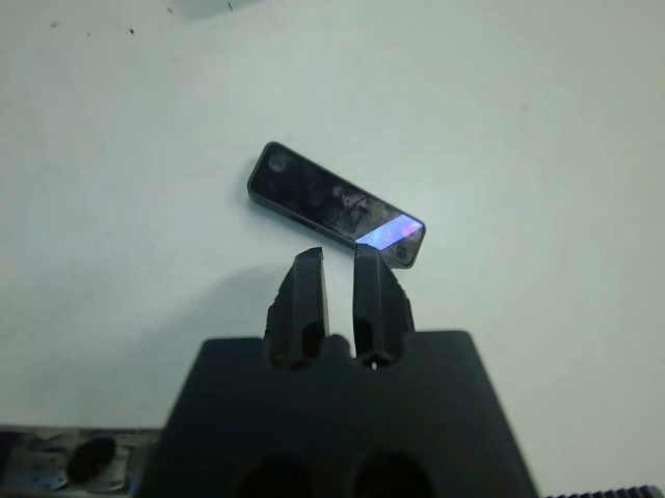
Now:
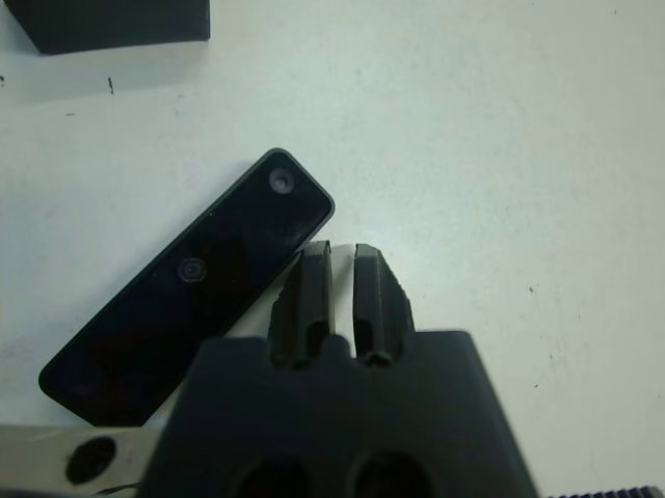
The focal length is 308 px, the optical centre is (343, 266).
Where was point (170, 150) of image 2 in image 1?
[273, 40]
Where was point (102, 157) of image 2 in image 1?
[240, 49]
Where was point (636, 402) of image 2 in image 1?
[617, 187]
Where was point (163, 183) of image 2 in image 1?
[274, 60]
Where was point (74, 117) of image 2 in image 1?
[220, 29]
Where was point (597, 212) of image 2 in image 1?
[547, 48]
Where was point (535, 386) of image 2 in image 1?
[532, 173]
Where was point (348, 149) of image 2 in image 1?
[369, 25]
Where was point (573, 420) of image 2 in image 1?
[567, 198]
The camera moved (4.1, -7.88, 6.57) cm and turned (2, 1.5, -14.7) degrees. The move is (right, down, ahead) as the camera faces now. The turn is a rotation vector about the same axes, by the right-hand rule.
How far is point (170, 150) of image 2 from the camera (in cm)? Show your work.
In image 1: (273, 40)
Lens distortion: small
Without the rotation = (273, 40) rotated by (-2, -1.5, 14.7) degrees = (324, 44)
Disparity in x = 324 − 170 = 154 px
Pixels from centre = 324 − 343 = -19 px
Depth = (focal length × move right − pixels from centre × move ahead) / disparity = (308 × 4.1 − (-19) × 6.57) / 154 = (1262.8 − (-124.83)) / 154 = 1387.63 / 154 = 9.0 cm
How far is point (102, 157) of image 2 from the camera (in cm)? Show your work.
In image 1: (240, 49)
Lens distortion: small
Without the rotation = (240, 49) rotated by (-2, -1.5, 14.7) degrees = (290, 44)
Disparity in x = 290 − 102 = 188 px
Pixels from centre = 290 − 343 = -53 px
Depth = (focal length × move right − pixels from centre × move ahead) / disparity = (308 × 4.1 − (-53) × 6.57) / 188 = (1262.8 − (-348.21)) / 188 = 1611.01 / 188 = 8.6 cm
